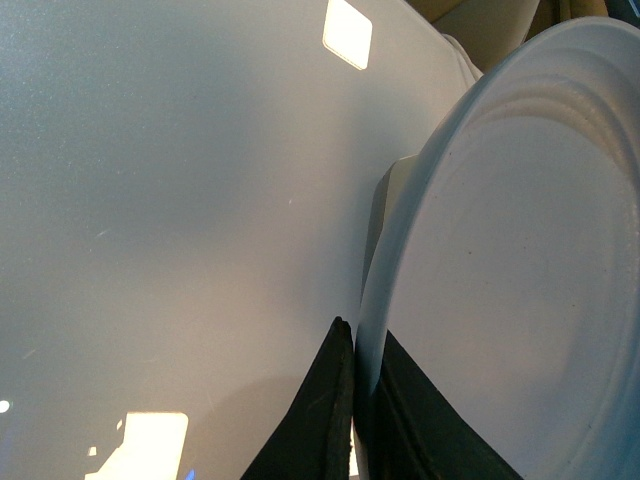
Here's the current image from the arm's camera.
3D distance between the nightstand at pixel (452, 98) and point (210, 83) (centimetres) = Not in the image
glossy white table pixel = (171, 200)
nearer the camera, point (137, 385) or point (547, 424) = point (547, 424)
